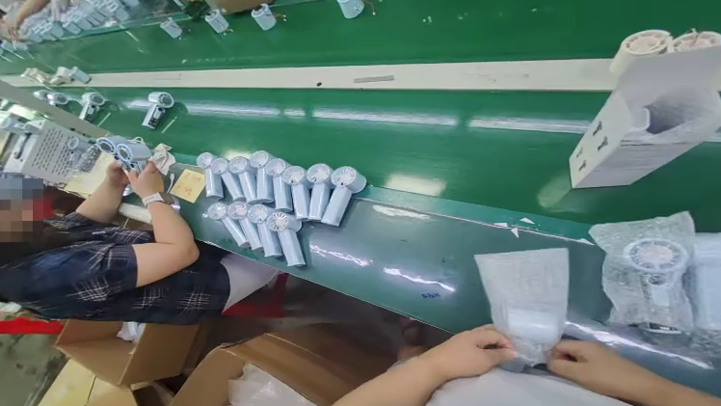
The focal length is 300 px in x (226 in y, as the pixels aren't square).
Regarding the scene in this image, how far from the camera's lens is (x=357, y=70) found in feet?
2.675

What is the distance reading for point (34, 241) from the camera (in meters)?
0.623

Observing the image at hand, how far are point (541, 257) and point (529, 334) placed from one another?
14.1 cm

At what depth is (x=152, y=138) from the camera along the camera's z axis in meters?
1.071

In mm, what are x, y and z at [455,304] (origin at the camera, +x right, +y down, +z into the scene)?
(161, 231, 512)

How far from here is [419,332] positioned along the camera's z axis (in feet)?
3.919

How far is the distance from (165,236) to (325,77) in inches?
26.17

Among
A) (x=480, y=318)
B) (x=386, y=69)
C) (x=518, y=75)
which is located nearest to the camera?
(x=480, y=318)

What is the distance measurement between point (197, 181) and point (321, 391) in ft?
2.580

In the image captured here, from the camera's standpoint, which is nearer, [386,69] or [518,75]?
[518,75]

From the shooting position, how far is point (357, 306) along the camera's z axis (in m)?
1.254

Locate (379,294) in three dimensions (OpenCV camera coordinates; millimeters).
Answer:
(36, 234, 560)

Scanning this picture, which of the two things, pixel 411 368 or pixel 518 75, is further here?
pixel 518 75

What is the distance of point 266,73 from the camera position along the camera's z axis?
3.154ft

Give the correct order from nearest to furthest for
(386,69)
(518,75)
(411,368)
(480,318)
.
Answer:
(411,368) < (480,318) < (518,75) < (386,69)

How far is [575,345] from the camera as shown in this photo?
403 millimetres

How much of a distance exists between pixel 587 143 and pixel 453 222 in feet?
0.750

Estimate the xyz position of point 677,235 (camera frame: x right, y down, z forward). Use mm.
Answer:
(398, 62, 442)

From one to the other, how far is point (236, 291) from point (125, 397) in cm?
92.4

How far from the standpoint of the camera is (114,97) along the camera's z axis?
1.162 metres

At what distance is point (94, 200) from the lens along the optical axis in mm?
855

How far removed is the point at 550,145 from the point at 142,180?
3.038ft

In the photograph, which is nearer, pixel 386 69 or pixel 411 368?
pixel 411 368
